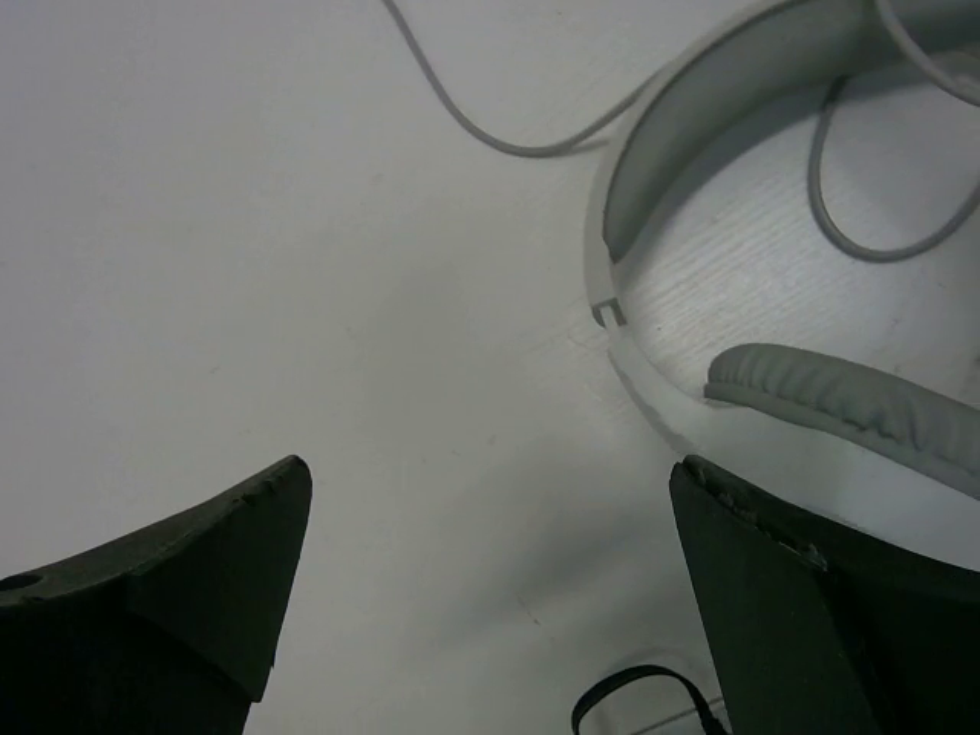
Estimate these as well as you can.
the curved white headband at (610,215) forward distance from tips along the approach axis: 12.0 centimeters.
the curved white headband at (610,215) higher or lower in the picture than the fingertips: Higher.
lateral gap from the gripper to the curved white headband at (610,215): Right by 4.7 centimeters.
